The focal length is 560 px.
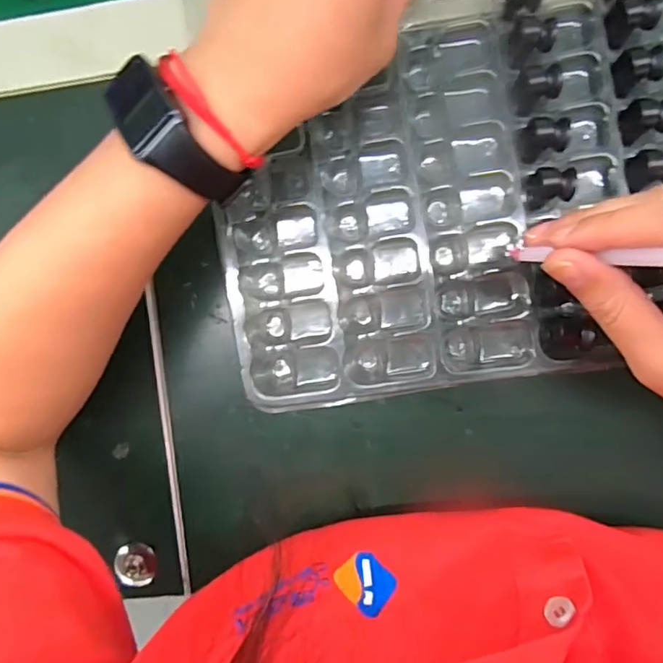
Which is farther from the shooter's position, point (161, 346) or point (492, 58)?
point (161, 346)

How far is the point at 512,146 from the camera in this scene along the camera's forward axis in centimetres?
27.5

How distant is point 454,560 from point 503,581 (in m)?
0.02

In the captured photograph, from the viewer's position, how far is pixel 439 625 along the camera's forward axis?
0.713 feet

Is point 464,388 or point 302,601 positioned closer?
point 302,601

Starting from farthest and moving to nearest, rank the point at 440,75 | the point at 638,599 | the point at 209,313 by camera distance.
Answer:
1. the point at 209,313
2. the point at 440,75
3. the point at 638,599

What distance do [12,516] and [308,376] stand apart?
0.14 meters

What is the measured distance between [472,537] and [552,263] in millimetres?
132

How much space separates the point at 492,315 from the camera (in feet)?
0.93

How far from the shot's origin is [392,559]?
0.25 m

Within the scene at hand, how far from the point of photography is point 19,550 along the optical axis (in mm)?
215

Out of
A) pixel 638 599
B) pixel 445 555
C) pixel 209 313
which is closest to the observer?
pixel 638 599

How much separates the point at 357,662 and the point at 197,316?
0.20m

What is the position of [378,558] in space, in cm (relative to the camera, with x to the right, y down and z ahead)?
(2.1, 10.0, 24.6)

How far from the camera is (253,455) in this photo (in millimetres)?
323

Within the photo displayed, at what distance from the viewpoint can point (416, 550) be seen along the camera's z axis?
252 millimetres

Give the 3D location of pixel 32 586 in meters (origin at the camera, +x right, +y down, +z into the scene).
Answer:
(-0.108, 0.092, 0.209)

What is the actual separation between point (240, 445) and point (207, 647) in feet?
0.43

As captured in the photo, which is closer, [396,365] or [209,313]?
[396,365]

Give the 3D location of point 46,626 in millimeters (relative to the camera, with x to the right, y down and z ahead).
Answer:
(-99, 104, 202)

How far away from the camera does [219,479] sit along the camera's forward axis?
0.33m

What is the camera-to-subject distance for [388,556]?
24.8 cm

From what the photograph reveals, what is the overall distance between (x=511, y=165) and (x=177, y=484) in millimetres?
254
